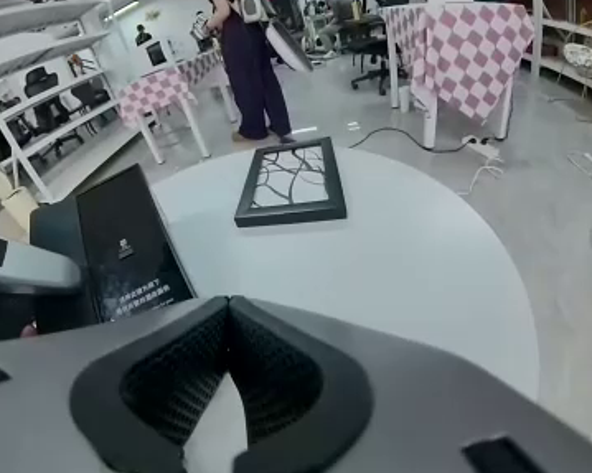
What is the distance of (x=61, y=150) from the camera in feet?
7.922

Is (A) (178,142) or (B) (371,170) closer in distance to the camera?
(B) (371,170)

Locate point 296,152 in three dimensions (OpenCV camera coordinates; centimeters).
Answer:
(0.3, -11.2, 32.5)

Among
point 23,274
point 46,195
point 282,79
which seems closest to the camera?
point 23,274

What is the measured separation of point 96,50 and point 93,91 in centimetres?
59.6

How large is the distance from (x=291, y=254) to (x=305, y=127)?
74.20 inches

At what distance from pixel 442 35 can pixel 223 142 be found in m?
1.730

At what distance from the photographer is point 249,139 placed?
1809 millimetres

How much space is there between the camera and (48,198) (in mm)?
1391

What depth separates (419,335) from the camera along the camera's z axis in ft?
0.538

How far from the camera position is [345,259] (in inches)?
8.40

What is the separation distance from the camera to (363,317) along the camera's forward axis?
0.587ft

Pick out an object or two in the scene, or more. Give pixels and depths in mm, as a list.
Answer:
- person (239, 37): 1222 mm

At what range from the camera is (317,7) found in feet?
13.192

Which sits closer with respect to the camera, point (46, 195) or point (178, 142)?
point (46, 195)

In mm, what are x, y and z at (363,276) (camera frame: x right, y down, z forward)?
(52, 31, 200)

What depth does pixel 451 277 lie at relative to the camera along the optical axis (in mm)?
185

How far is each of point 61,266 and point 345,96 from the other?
8.636 ft
